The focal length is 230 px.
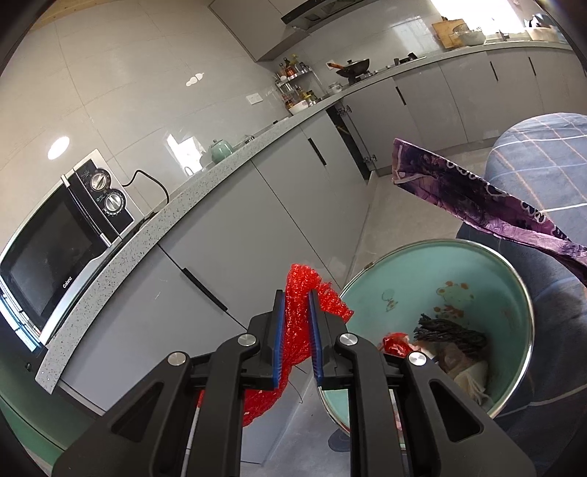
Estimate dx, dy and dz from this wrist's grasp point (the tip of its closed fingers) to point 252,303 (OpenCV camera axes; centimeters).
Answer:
(-11.4, 13.6, 46.8)

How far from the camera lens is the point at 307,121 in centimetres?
97.8

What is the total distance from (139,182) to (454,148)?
2061mm

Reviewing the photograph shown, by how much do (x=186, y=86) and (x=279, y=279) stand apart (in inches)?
53.51

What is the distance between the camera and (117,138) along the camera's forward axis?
2.538 feet

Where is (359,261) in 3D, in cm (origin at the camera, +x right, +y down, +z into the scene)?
(34.5, 10.3, 116.4)

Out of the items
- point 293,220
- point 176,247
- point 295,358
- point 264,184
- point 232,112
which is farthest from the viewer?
point 232,112

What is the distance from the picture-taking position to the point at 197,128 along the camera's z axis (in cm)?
115.3

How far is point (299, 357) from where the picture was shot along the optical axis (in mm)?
105

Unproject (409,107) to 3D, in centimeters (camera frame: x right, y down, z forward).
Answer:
(83.2, -96.7, 127.1)

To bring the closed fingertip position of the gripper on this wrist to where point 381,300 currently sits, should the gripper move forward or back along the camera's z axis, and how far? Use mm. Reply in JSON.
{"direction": "forward", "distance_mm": 149}

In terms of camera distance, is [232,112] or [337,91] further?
[337,91]

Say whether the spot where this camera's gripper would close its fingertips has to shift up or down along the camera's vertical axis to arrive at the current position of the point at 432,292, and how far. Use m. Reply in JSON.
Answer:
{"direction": "down", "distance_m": 0.036}

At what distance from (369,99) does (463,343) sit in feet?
5.453

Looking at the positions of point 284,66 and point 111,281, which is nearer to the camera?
point 111,281

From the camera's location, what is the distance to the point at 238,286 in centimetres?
57.3

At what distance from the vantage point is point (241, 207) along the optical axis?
619 millimetres

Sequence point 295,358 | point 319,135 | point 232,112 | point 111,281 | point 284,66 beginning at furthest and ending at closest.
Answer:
point 284,66 → point 232,112 → point 319,135 → point 111,281 → point 295,358

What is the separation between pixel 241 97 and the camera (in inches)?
57.04

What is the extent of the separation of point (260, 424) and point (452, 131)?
2011mm

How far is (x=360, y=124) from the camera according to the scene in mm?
1525

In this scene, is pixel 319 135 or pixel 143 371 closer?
pixel 143 371

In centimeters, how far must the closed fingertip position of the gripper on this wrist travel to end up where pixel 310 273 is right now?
2.1

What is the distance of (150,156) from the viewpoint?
3.032ft

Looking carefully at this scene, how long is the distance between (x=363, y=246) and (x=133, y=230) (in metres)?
1.106

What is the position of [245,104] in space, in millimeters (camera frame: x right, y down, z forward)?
(-369, -1054, 1479)

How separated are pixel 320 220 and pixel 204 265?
21.36 inches
